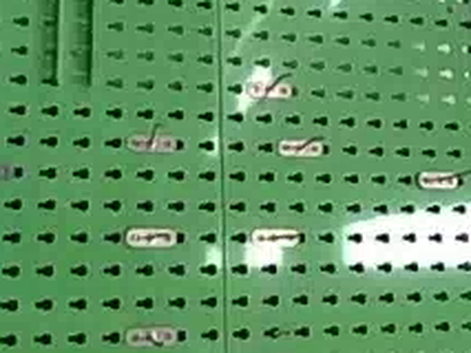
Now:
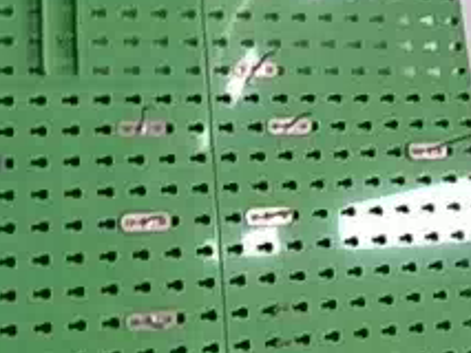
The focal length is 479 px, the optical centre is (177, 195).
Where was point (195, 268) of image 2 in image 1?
[198, 286]
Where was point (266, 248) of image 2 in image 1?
[270, 270]
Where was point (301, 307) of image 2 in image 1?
[303, 332]
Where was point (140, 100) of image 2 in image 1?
[152, 115]
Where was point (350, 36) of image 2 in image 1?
[366, 60]
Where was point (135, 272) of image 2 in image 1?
[138, 287]
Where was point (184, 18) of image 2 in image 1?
[200, 35]
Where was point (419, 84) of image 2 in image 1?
[433, 112]
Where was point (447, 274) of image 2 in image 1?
[451, 306]
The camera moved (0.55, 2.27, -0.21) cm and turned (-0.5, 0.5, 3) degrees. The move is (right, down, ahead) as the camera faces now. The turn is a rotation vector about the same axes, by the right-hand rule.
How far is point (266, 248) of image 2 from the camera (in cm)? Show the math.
Same point in image 1: (270, 270)
Lens distortion: small
With the camera's turn undone = (270, 270) rotated by (0.5, -0.5, -3) degrees = (269, 261)
Disparity in y = 261 − 248 = 13 px
Pixels from centre = 261 − 195 = 66 px
Depth = (focal length × move down − pixels from centre × move ahead) / disparity = (479 × 2.27 − 66 × (-0.21)) / 13 = (1087.33 − (-13.86)) / 13 = 1101.19 / 13 = 84.7 cm
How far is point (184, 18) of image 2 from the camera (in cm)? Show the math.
Same point in image 1: (200, 35)
Lens distortion: small
With the camera's turn undone = (200, 35) rotated by (0.5, -0.5, -3) degrees = (187, 30)
Disparity in y = 30 − 18 = 12 px
Pixels from centre = 30 − 195 = -165 px
Depth = (focal length × move down − pixels from centre × move ahead) / disparity = (479 × 2.27 − (-165) × (-0.21)) / 12 = (1087.33 − 34.65) / 12 = 1052.68 / 12 = 87.7 cm
